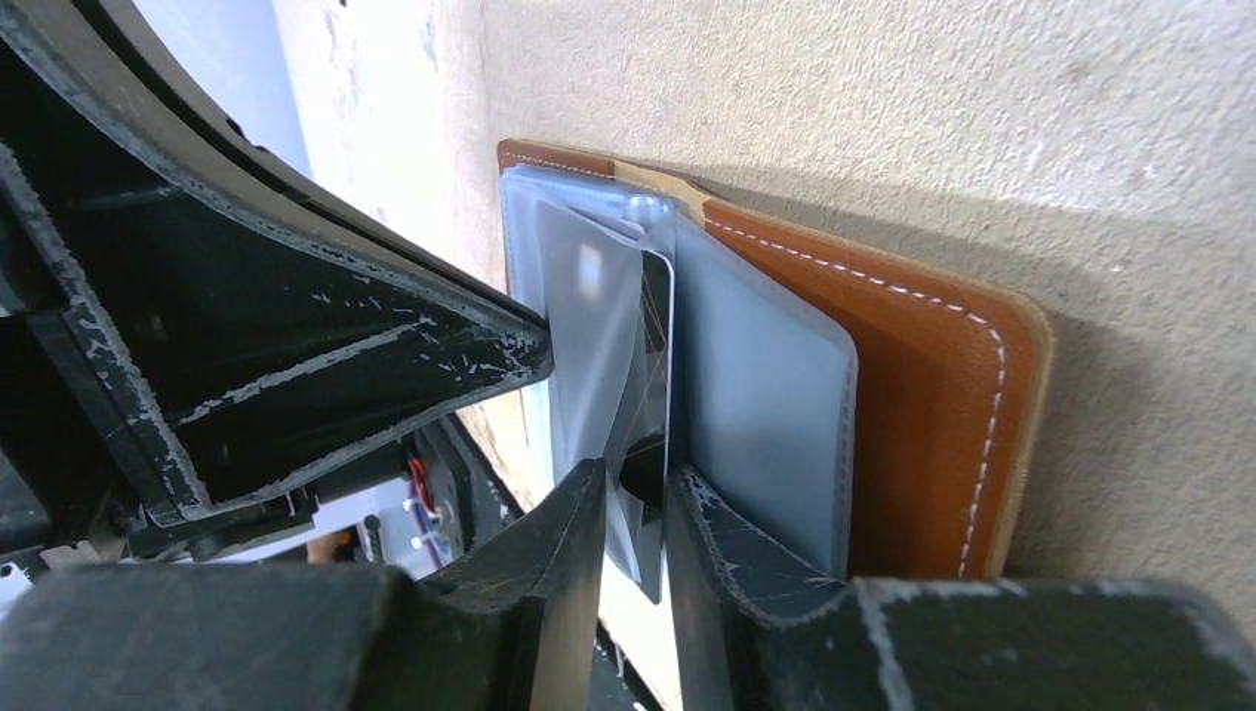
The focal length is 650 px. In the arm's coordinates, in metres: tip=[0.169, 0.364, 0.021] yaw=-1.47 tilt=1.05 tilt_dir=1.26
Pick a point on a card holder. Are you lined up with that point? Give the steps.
Card holder: pixel (953, 336)
Spot straight below the gripper: (631, 478)
Gap right in the image: about 0.063 m
Gap up in the image: about 0.058 m
Image right, in the arm's axes = (cos(yaw), sin(yaw)) = (cos(-1.47), sin(-1.47)) = (0.101, -0.995)
Image up, in the arm's axes = (-sin(yaw), cos(yaw)) = (0.995, 0.101)
Move = gap right * image right + gap up * image up = 0.063 * (0.101, -0.995) + 0.058 * (0.995, 0.101) = (0.064, -0.057) m
Target = tip + move = (0.169, 0.364) + (0.064, -0.057) = (0.233, 0.307) m
Distance to move = sqrt(0.064^2 + (-0.057)^2) = 0.086 m
Lined up (within 0.02 m)? 0.086 >= 0.02, so no
